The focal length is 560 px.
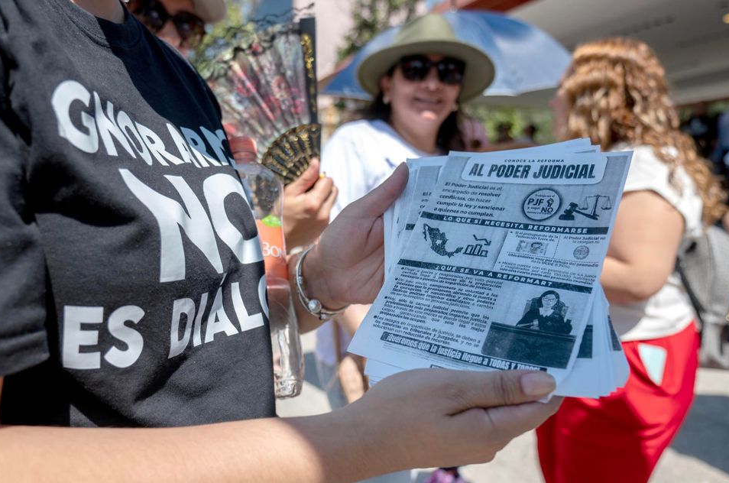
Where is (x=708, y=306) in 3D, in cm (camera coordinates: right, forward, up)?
(151, 239, -29)

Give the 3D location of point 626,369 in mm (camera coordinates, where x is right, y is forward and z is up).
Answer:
(379, 798, -185)

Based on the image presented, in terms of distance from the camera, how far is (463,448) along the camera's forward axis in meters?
0.72

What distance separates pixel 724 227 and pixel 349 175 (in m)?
4.72

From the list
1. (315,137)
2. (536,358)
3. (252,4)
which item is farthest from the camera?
(252,4)

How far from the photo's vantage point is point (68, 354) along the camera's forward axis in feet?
2.20

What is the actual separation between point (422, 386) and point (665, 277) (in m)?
1.48

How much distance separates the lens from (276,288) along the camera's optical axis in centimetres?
126

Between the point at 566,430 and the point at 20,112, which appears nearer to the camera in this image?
the point at 20,112

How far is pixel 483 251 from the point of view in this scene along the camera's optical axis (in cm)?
87

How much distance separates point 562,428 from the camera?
79.2 inches

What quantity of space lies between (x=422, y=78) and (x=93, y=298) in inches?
86.5

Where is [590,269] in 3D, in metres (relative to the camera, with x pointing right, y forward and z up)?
(0.32, 0.77, -0.04)

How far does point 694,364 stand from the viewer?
2063mm

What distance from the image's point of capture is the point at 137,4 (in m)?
2.42

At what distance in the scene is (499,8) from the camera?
7.40 metres

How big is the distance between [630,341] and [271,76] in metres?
1.52

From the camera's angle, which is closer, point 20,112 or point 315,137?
point 20,112

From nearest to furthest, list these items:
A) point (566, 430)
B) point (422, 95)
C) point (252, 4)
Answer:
point (566, 430) → point (422, 95) → point (252, 4)

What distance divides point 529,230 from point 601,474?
145 centimetres

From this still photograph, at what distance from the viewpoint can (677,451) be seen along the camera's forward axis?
345 centimetres

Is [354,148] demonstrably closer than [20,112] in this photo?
No

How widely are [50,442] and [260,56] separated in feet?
3.79
